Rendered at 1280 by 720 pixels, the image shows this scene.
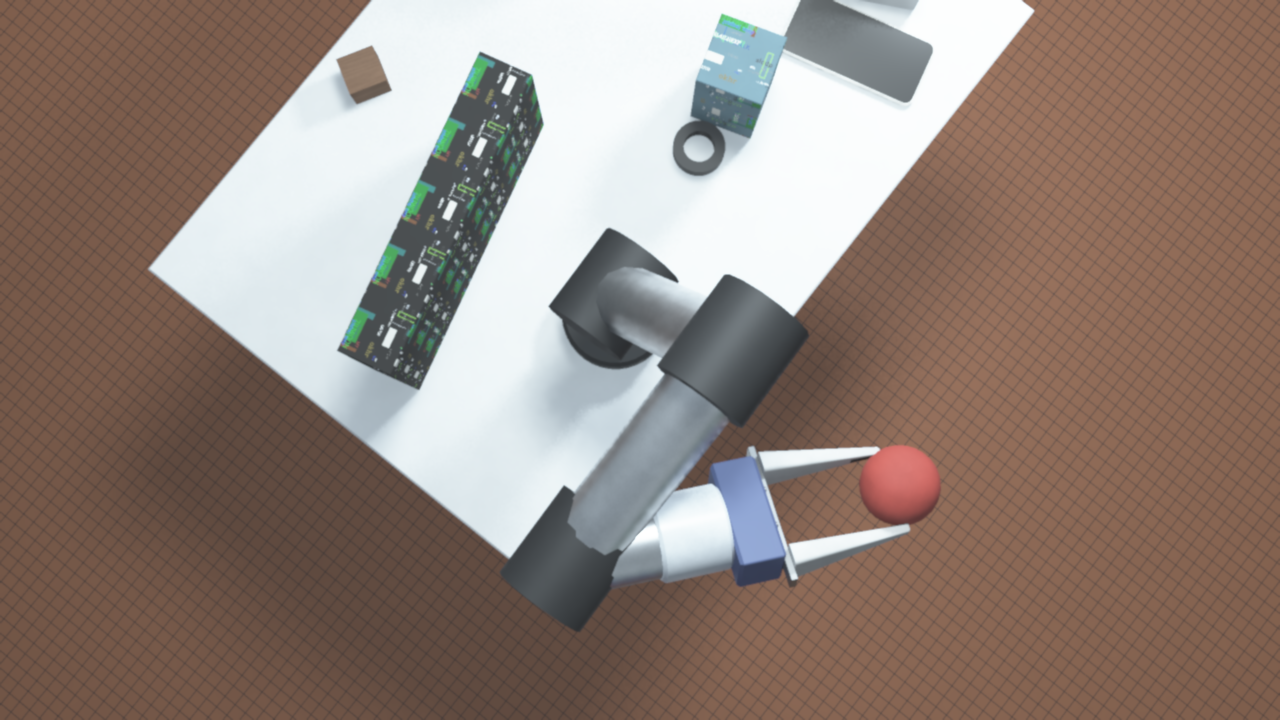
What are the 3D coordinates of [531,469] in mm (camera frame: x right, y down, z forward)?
(-110, 111, 1536)

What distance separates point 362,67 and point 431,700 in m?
1.027

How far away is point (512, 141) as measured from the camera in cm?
143.4

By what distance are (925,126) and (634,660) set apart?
3.189ft

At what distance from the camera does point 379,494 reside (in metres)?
2.216

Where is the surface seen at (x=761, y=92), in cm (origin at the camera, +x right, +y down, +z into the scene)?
(11.6, -25.4, 143.5)

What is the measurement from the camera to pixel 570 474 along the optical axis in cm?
153.6

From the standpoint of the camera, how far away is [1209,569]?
2.211 metres

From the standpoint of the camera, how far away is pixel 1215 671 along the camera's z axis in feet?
7.208

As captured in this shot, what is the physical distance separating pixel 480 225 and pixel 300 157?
23.5 centimetres

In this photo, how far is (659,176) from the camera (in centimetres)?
156.5

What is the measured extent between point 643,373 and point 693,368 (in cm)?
39.9

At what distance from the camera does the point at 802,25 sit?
1572 millimetres

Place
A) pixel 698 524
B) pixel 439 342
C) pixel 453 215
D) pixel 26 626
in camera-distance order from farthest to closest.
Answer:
pixel 26 626, pixel 439 342, pixel 453 215, pixel 698 524

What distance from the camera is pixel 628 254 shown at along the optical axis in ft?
4.404

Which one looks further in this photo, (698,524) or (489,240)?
(489,240)

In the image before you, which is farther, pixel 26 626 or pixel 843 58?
pixel 26 626
